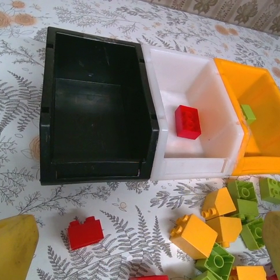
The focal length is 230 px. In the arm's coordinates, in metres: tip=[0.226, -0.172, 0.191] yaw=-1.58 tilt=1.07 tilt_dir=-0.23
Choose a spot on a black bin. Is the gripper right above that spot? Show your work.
Black bin: at (97, 117)
Where the gripper would land: (87, 261)
Gap right in the picture ≈ -0.010 m (measured in the arm's xy plane; from this camera angle, the point appears right of the landing spot)
Gap up in the picture ≈ 0.181 m
Picture right, in the arm's axes = (cos(yaw), sin(yaw)) = (cos(-1.58), sin(-1.58)) = (-0.009, -1.000)
Picture up, in the arm's axes = (-sin(yaw), cos(yaw)) = (1.000, -0.009)
Move = gap right × picture right + gap up × picture up = -0.010 × (-0.009, -1.000) + 0.181 × (1.000, -0.009) = (0.181, 0.008) m
Goal = tip + move = (0.226, -0.172) + (0.181, 0.008) = (0.407, -0.164) m
Length of the move = √(0.181² + 0.008²) = 0.181 m
Lined up (within 0.02 m)? 0.181 ≥ 0.02, so no
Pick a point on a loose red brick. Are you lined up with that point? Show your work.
Loose red brick: at (86, 233)
Where the gripper would land: (87, 261)
Gap right in the picture ≈ -0.008 m
Gap up in the picture ≈ 0.022 m
Picture right, in the arm's axes = (cos(yaw), sin(yaw)) = (cos(-1.58), sin(-1.58)) = (-0.009, -1.000)
Picture up, in the arm's axes = (-sin(yaw), cos(yaw)) = (1.000, -0.009)
Move = gap right × picture right + gap up × picture up = -0.008 × (-0.009, -1.000) + 0.022 × (1.000, -0.009) = (0.022, 0.008) m
Goal = tip + move = (0.226, -0.172) + (0.022, 0.008) = (0.248, -0.164) m
Length of the move = √(0.022² + 0.008²) = 0.023 m
Lined up (within 0.02 m)? 0.023 ≥ 0.02, so no
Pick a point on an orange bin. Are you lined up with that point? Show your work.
Orange bin: at (275, 141)
Where the gripper would land: (87, 261)
Gap right in the picture ≈ 0.279 m
Gap up in the picture ≈ 0.181 m
Picture right, in the arm's axes = (cos(yaw), sin(yaw)) = (cos(-1.58), sin(-1.58)) = (-0.009, -1.000)
Picture up, in the arm's axes = (-sin(yaw), cos(yaw)) = (1.000, -0.009)
Move = gap right × picture right + gap up × picture up = 0.279 × (-0.009, -1.000) + 0.181 × (1.000, -0.009) = (0.178, -0.281) m
Goal = tip + move = (0.226, -0.172) + (0.178, -0.281) = (0.404, -0.453) m
Length of the move = √(0.178² + (-0.281)²) = 0.333 m
Lined up (within 0.02 m)? 0.333 ≥ 0.02, so no
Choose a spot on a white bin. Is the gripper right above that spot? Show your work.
White bin: at (202, 87)
Where the gripper would land: (87, 261)
Gap right in the picture ≈ 0.144 m
Gap up in the picture ≈ 0.248 m
Picture right, in the arm's axes = (cos(yaw), sin(yaw)) = (cos(-1.58), sin(-1.58)) = (-0.009, -1.000)
Picture up, in the arm's axes = (-sin(yaw), cos(yaw)) = (1.000, -0.009)
Move = gap right × picture right + gap up × picture up = 0.144 × (-0.009, -1.000) + 0.248 × (1.000, -0.009) = (0.247, -0.146) m
Goal = tip + move = (0.226, -0.172) + (0.247, -0.146) = (0.473, -0.318) m
Length of the move = √(0.247² + (-0.146)²) = 0.287 m
Lined up (within 0.02 m)? 0.287 ≥ 0.02, so no
